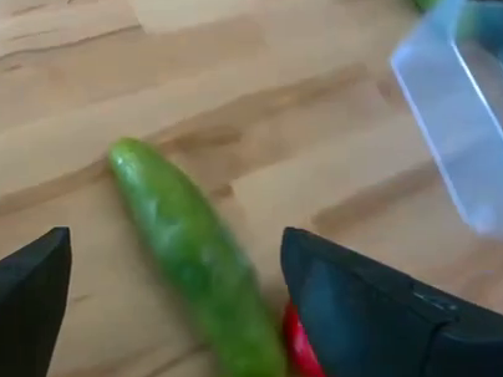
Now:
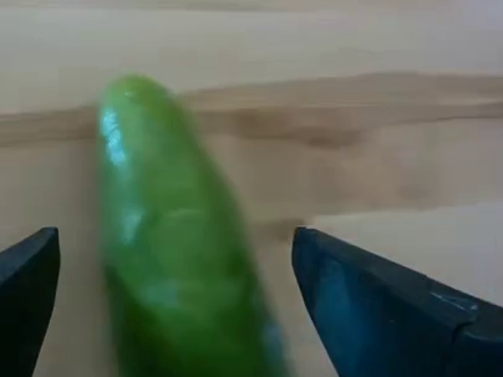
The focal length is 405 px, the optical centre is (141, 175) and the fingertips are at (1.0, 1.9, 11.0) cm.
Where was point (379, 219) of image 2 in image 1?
[262, 175]
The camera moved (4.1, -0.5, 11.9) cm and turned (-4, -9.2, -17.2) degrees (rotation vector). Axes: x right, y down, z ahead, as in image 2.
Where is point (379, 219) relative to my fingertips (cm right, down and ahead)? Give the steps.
Same point in image 1: (262, 175)
Lens distortion: small
With the camera's turn undone = (262, 175) rotated by (4, 9.2, 17.2) degrees = (334, 194)
Parallax in x = 334 − 379 = -45 px
Pixels from centre = 334 − 141 = 193 px
Depth = (focal length × move right − pixels from centre × move ahead) ÷ parallax = (405 × 4.1 − 193 × 11.9) ÷ (-45) = (1660.5 − 2296.7) ÷ (-45) = -636.2 ÷ (-45) = 14.1 cm
Right of the camera = (x − centre x) × depth ÷ focal length = (379 − 141) × 14.1 ÷ 405 = 8.3 cm
Down from the camera = (y − centre y) × depth ÷ focal length = (219 − 175) × 14.1 ÷ 405 = 1.5 cm
Offset = (right, down, depth) − fingertips = (8.3, 1.5, 14.1) − (1.0, 1.9, 11.0) = (7.3, -0.4, 3.1) cm
Is that point where the fingertips would close? no
